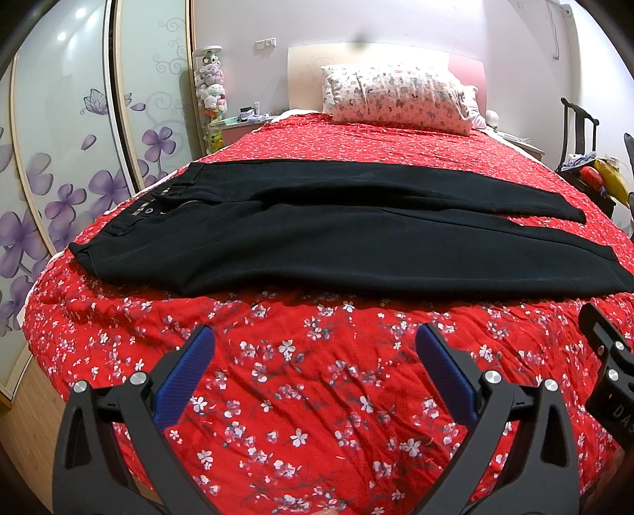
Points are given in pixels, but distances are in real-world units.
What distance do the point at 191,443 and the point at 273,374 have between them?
0.214ft

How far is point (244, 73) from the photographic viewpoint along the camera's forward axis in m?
1.416

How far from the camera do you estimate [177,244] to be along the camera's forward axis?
8.50 inches

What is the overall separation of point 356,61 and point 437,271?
1.715 meters

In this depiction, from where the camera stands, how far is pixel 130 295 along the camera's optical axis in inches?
6.73

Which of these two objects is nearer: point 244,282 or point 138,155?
point 244,282

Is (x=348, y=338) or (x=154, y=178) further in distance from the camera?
(x=154, y=178)

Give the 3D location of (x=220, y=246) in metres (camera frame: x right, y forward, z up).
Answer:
(-0.084, 0.204, 0.014)

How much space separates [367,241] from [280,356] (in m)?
0.125

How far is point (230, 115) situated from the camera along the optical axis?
162.5 centimetres

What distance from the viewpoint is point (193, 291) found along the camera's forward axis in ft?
0.572

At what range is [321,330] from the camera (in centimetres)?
14.7

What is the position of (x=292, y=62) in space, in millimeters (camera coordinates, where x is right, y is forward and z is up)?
(-172, 1300, 1416)

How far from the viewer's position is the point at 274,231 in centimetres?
21.9

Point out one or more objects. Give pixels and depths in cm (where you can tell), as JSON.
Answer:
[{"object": "red flowered bedspread", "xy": [317, 376], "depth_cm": 12.6}, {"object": "flowered wardrobe", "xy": [59, 158]}]

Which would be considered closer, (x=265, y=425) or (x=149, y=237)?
(x=265, y=425)

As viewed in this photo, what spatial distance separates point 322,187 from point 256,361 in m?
0.212

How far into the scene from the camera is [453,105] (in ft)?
2.585
